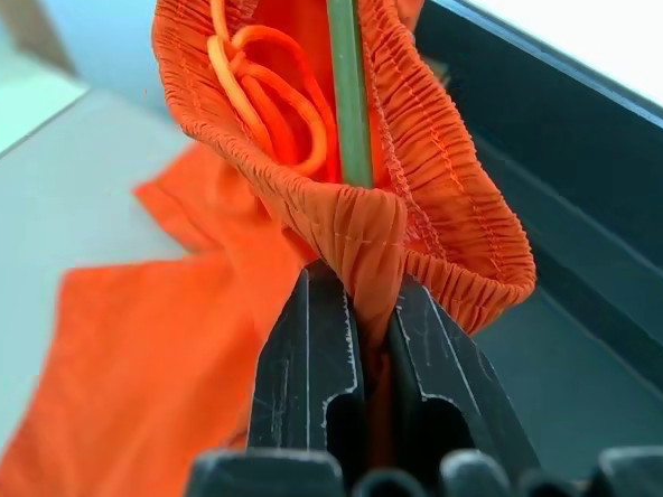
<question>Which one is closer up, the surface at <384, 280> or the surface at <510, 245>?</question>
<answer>the surface at <384, 280></answer>
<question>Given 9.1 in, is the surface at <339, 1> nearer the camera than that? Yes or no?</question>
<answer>yes</answer>
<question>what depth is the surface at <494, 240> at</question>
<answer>4.4 in</answer>
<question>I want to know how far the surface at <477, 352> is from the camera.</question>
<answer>2.6 in</answer>
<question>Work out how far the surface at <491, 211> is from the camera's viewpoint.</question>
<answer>4.4 in</answer>
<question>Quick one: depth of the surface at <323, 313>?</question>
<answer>2.6 in</answer>
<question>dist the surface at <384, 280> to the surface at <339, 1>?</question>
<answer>2.7 in</answer>
